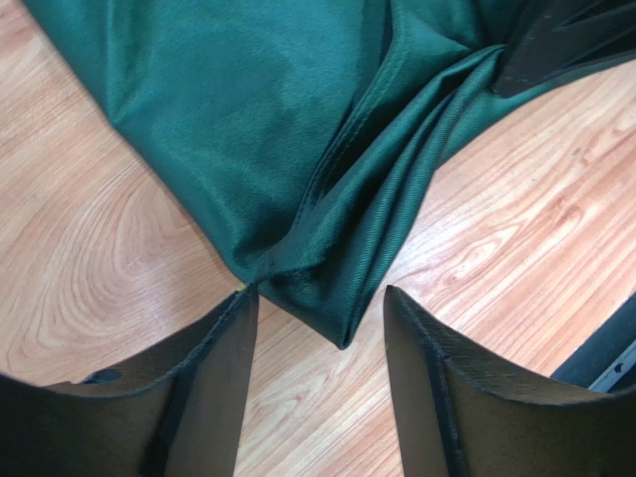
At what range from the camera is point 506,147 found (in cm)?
20.4

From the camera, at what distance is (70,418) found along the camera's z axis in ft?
0.14

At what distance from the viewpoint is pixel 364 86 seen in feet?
0.60

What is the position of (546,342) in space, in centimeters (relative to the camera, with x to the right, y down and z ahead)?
(11.4, 5.2, 21.2)

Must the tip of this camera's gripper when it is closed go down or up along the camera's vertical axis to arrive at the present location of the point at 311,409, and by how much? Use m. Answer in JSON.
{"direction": "down", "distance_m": 0.055}

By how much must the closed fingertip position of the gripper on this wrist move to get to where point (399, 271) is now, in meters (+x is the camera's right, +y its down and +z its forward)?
(0.036, -0.005, 0.046)

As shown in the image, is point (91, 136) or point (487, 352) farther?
point (91, 136)

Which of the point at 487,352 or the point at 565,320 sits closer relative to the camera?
the point at 487,352

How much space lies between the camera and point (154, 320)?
0.570 feet

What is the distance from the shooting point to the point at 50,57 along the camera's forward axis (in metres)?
0.16

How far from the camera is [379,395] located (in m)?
0.20

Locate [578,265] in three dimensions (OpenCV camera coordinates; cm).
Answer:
(13.1, 1.4, 21.4)

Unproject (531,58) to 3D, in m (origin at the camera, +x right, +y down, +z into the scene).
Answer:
(0.084, -0.070, 0.167)

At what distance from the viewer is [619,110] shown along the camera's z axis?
21.6 centimetres

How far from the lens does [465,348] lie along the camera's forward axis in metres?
0.09

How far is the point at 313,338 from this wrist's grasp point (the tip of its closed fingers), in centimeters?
4.5

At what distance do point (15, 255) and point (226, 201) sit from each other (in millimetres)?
82

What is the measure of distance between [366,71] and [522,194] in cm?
9.6

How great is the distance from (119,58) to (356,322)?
0.13 metres

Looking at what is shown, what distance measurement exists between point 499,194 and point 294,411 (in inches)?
5.42

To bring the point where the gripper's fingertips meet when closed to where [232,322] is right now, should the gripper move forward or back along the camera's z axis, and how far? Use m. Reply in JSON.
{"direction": "back", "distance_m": 0.043}

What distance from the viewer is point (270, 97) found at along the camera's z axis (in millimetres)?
177

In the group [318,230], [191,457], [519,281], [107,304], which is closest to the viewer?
[191,457]

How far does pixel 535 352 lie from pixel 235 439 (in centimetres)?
16.5

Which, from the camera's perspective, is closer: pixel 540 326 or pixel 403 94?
pixel 403 94

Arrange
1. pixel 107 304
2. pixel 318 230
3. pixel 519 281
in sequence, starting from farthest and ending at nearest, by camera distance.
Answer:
pixel 519 281 → pixel 107 304 → pixel 318 230

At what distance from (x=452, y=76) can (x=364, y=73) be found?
0.04 meters
